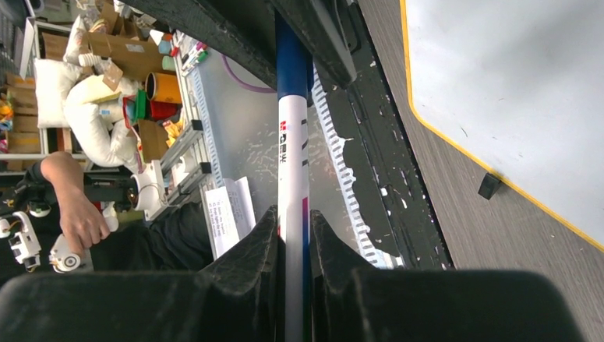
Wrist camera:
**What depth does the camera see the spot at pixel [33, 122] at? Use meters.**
Maybe 3.211 m.

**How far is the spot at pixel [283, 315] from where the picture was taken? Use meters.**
It's roughly 0.094 m from the lens.

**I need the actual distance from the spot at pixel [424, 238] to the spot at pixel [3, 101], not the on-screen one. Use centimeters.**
About 406.6 cm apart.

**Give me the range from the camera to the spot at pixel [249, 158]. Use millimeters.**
Around 706 mm.

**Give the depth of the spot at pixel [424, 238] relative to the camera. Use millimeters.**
Approximately 423 mm.

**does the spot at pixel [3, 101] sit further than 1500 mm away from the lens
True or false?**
true

